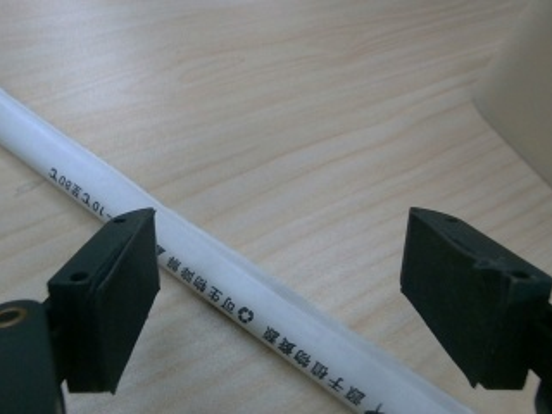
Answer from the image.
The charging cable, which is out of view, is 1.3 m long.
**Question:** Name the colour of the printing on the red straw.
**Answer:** The straw is white, with black printing.

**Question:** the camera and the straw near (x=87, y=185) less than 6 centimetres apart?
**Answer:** nope

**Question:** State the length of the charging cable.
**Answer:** 1.3 m

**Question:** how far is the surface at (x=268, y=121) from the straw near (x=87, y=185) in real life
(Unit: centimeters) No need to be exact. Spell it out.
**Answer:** eight centimetres

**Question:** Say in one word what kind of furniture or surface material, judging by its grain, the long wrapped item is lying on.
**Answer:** Wood

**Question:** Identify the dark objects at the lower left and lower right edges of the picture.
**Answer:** They are the fingers of the gripper.

